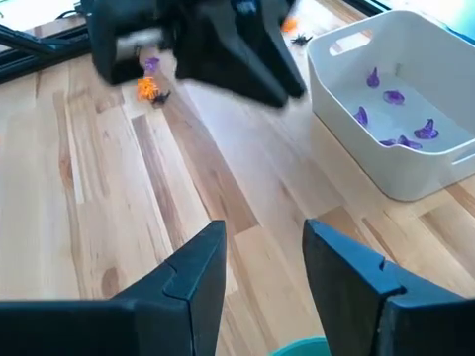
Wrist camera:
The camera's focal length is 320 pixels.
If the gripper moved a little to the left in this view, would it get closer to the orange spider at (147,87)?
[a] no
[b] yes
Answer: [b]
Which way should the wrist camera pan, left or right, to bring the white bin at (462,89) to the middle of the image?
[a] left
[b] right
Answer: [b]
